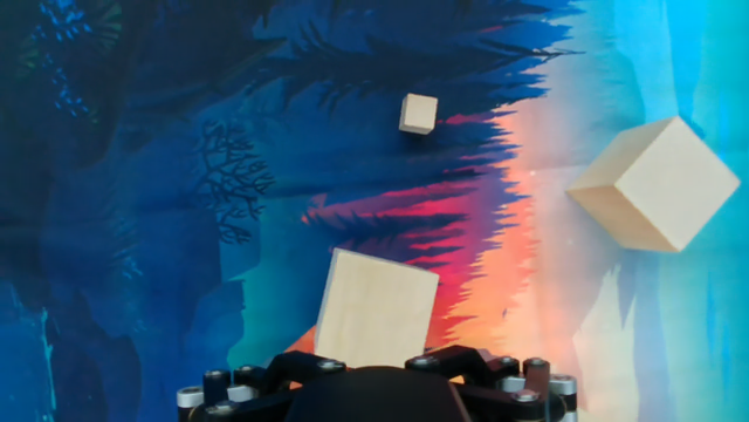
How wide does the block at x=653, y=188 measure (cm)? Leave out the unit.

8.0

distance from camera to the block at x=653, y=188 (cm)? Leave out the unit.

31.3

